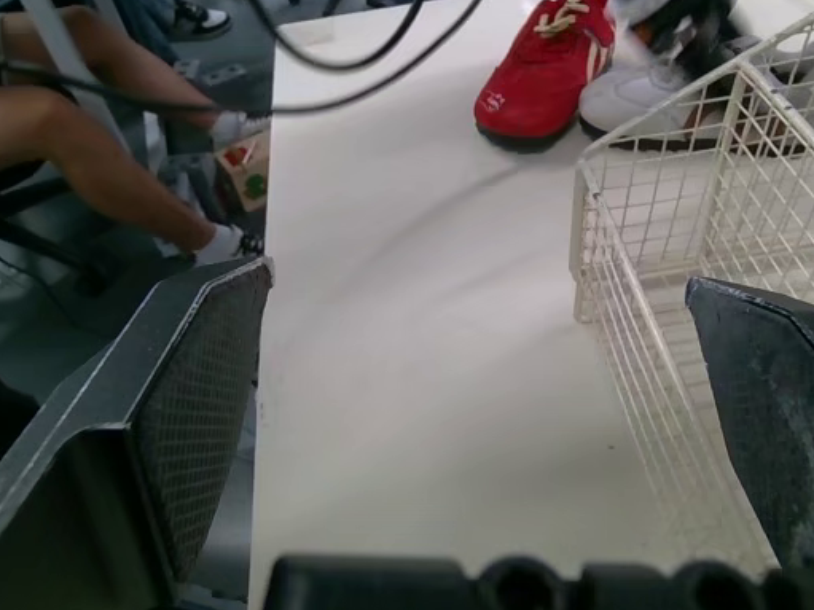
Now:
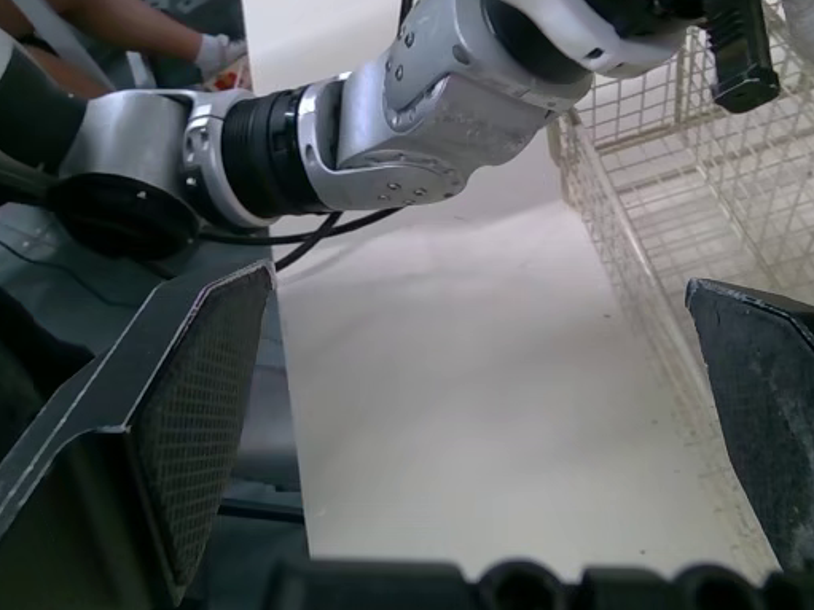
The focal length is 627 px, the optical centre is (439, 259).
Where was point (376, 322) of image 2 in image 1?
[361, 422]
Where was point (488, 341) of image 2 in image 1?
[481, 461]
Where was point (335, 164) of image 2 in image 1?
moved
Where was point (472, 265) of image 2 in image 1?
[472, 374]
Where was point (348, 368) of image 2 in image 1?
[321, 469]
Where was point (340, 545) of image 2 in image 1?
out of view
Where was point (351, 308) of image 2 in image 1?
[335, 402]
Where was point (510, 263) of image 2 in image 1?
[513, 379]
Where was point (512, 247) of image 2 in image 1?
[517, 362]
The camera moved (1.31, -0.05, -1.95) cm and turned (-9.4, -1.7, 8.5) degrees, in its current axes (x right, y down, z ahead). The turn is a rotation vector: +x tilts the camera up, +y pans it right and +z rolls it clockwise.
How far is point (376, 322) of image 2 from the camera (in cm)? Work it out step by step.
Match in image 1: (361, 422)
Lens distortion: small
With the camera's turn undone = (361, 422) rotated by (9.4, 1.7, -8.5) degrees = (398, 324)
Disparity in x = 398 − 376 = 22 px
Pixels from centre = 398 − 439 = -41 px
Depth = (focal length × move right − pixels from centre × move ahead) / disparity = (627 × 1.31 − (-41) × (-1.95)) / 22 = (821.37 − 79.95) / 22 = 741.42 / 22 = 33.7 cm
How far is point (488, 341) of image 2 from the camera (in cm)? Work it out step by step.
Match in image 1: (481, 461)
Lens distortion: small
With the camera's turn undone = (481, 461) rotated by (9.4, 1.7, -8.5) degrees = (519, 344)
Disparity in x = 519 − 488 = 31 px
Pixels from centre = 519 − 439 = 80 px
Depth = (focal length × move right − pixels from centre × move ahead) / disparity = (627 × 1.31 − 80 × (-1.95)) / 31 = (821.37 − (-156)) / 31 = 977.37 / 31 = 31.5 cm
